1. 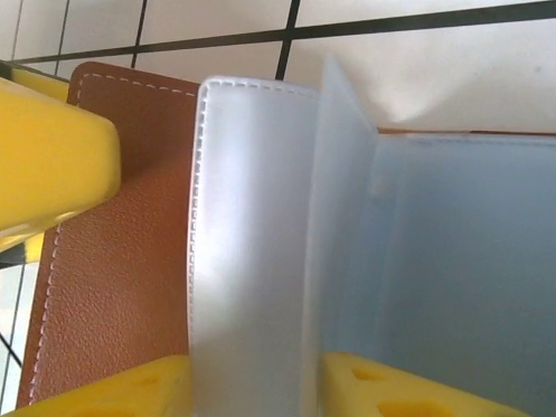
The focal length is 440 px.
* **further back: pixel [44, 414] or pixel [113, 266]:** pixel [113, 266]
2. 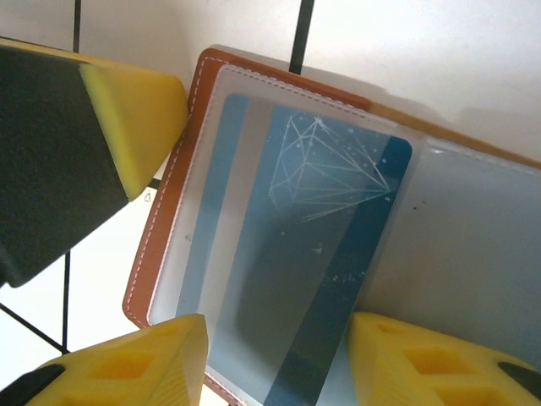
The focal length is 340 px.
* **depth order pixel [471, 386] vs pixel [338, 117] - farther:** pixel [338, 117]
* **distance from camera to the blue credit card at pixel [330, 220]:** 8.5 cm
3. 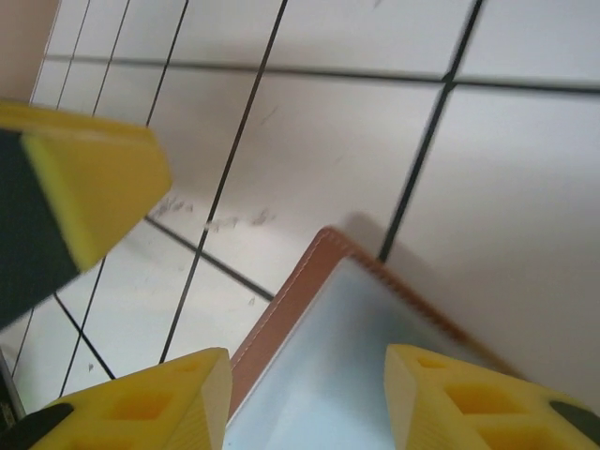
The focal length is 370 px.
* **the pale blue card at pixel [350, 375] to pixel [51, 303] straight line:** 29.5 cm
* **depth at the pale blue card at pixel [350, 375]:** 11.9 cm
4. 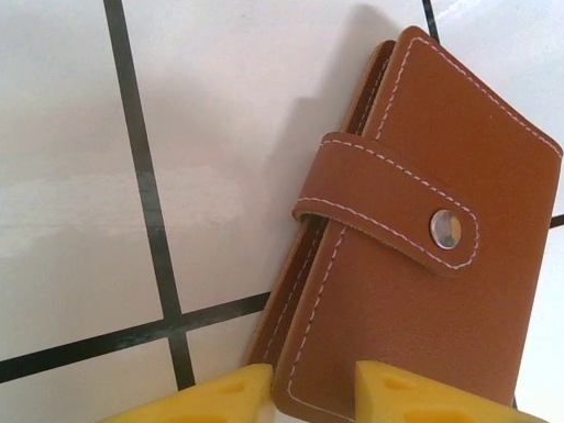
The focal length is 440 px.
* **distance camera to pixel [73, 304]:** 8.9 cm
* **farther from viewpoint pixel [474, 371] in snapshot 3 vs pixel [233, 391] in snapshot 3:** pixel [233, 391] in snapshot 3
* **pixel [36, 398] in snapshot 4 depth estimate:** 8.4 cm
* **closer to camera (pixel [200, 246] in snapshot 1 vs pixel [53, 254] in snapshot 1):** pixel [200, 246] in snapshot 1
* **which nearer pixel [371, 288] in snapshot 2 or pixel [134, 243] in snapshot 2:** pixel [371, 288] in snapshot 2
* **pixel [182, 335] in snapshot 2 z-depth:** 7.6 cm
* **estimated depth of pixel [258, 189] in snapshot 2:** 9.5 cm
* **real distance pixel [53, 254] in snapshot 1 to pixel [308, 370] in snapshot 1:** 6.7 cm
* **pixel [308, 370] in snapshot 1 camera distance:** 8.9 cm
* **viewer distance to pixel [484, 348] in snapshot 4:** 10.7 cm
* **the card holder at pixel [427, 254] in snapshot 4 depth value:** 9.7 cm
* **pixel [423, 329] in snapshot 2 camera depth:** 7.6 cm
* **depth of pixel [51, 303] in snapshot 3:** 30.9 cm
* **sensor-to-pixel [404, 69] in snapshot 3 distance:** 13.8 cm
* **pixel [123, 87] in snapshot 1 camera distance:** 10.3 cm
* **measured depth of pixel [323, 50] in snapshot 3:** 16.5 cm
